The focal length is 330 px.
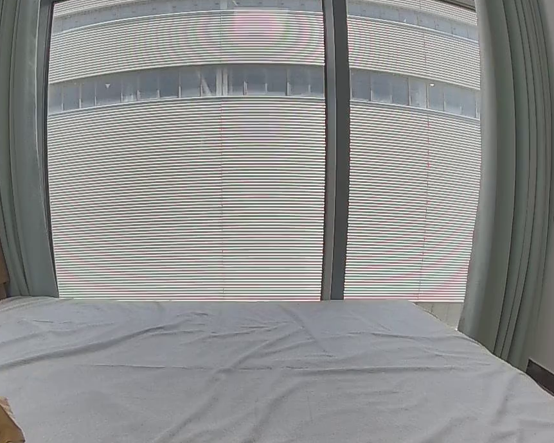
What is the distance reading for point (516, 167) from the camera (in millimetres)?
1468

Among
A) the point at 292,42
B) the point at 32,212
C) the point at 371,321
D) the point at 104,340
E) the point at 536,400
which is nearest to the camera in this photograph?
the point at 536,400

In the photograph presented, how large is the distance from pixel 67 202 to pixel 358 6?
1.721 meters

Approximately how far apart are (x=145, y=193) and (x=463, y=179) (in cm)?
153.6

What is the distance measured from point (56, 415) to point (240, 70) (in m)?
1.576

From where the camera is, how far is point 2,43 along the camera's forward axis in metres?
1.239

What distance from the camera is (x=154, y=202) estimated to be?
153.8 cm

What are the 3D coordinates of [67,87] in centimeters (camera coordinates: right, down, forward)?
(-102.5, -73.4, 149.8)

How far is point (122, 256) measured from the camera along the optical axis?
151.3cm

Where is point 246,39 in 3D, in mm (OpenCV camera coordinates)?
(-130, -898, 1590)

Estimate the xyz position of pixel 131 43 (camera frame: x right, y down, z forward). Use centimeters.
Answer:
(-68.9, -92.3, 153.2)

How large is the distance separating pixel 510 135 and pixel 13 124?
229.5cm

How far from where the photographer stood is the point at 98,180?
4.947 ft

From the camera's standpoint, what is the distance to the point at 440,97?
1582mm

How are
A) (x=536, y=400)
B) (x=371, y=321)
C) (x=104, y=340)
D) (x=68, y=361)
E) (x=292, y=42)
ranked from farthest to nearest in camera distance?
1. (x=292, y=42)
2. (x=371, y=321)
3. (x=104, y=340)
4. (x=68, y=361)
5. (x=536, y=400)

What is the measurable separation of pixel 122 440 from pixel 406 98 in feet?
5.648

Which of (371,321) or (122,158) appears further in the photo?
(122,158)

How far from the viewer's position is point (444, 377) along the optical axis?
73.0 centimetres

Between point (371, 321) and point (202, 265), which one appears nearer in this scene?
point (371, 321)

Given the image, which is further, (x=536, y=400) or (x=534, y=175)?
(x=534, y=175)

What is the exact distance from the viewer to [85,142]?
4.933ft

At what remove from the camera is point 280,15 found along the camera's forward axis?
63.34 inches

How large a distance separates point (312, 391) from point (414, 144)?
1303mm
